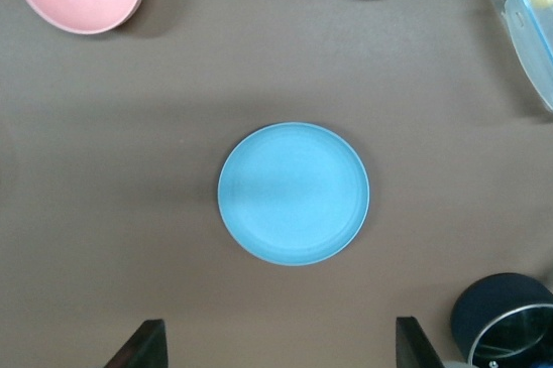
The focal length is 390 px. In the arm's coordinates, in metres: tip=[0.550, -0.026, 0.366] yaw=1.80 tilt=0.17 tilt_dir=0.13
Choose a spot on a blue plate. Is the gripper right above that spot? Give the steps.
Blue plate: at (293, 185)
Where the gripper would land: (301, 146)
Error right in the picture ≈ -0.013 m
Error up in the picture ≈ -0.052 m
Picture right, in the arm's axes = (cos(yaw), sin(yaw)) = (cos(1.80), sin(1.80)) = (-0.227, 0.974)
Picture up, in the arm's axes = (-sin(yaw), cos(yaw)) = (-0.974, -0.227)
Move = error right × picture right + error up × picture up = -0.013 × (-0.227, 0.974) + (-0.052) × (-0.974, -0.227) = (0.054, -0.001) m
New position = tip + move = (0.550, -0.026) + (0.054, -0.001) = (0.604, -0.027) m
Length of the move = √(0.054² + (-0.001)²) = 0.054 m
Lined up (within 0.02 m)? 0.054 ≥ 0.02, so no
